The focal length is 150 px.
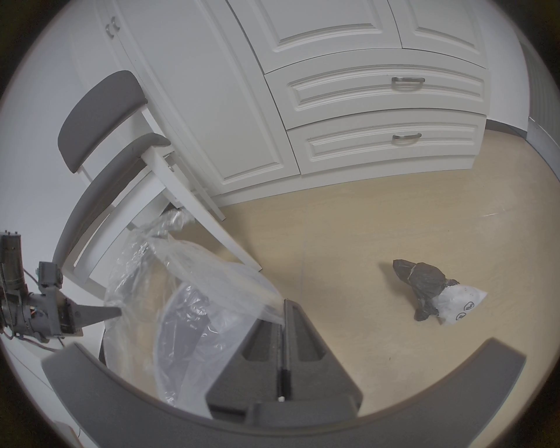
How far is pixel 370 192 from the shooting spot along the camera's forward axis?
0.496 meters

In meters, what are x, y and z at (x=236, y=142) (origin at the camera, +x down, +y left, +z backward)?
(-0.296, 0.156, -0.493)

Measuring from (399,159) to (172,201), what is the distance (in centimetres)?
117.5

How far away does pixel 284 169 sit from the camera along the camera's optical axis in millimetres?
561

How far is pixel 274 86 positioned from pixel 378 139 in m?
0.366

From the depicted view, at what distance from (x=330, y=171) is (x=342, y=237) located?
267 mm

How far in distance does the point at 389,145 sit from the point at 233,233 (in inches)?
26.88

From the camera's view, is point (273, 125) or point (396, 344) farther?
point (273, 125)

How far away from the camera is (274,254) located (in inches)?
19.12

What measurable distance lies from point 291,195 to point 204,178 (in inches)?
16.17

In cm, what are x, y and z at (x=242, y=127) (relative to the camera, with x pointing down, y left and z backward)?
(-32.7, 12.5, -44.7)

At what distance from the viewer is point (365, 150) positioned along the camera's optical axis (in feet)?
1.468

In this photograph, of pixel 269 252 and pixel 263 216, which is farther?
pixel 263 216

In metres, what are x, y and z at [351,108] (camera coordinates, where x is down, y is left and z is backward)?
(-0.339, -0.207, -0.349)

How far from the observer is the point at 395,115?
327mm

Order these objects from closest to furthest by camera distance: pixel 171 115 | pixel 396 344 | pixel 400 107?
pixel 396 344, pixel 400 107, pixel 171 115

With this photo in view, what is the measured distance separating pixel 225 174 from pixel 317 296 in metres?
0.579

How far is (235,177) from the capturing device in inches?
24.57

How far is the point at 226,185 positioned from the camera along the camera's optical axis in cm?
66.5

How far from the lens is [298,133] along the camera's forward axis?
1.462 feet

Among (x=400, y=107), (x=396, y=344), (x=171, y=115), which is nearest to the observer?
(x=396, y=344)

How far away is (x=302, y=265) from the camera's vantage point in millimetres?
424

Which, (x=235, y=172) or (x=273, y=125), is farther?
(x=235, y=172)
